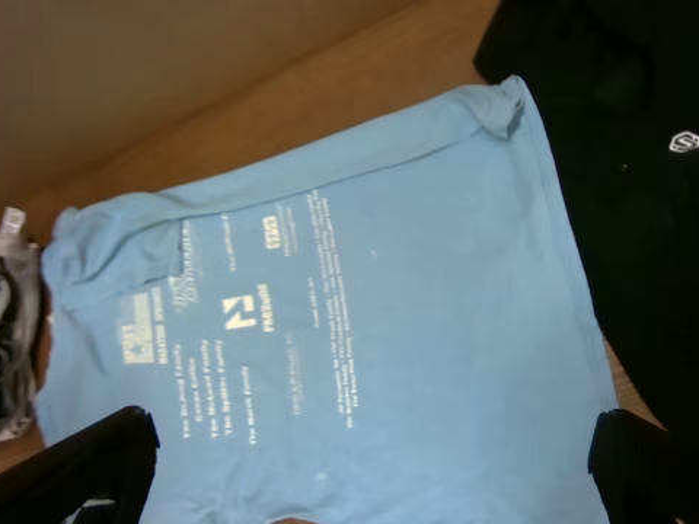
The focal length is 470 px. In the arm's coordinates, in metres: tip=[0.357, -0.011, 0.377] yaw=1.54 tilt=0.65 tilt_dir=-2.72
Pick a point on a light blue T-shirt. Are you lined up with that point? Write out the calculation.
Light blue T-shirt: at (326, 300)
Going straight down, the gripper lands at: (500, 351)
Gap right in the image ~ -0.186 m
Gap up in the image ~ 0.052 m
Image right, in the arm's axes = (cos(yaw), sin(yaw)) = (cos(1.54), sin(1.54)) = (0.031, 1.000)
Image up, in the arm's axes = (-sin(yaw), cos(yaw)) = (-1.000, 0.031)
Move = gap right * image right + gap up * image up = -0.186 * (0.031, 1.000) + 0.052 * (-1.000, 0.031) = (-0.058, -0.184) m
New position = tip + move = (0.357, -0.011) + (-0.058, -0.184) = (0.299, -0.195) m
Distance to move = sqrt((-0.058)**2 + (-0.184)**2) = 0.193 m
Lined up (within 0.02 m)? 0.193 >= 0.02, so no
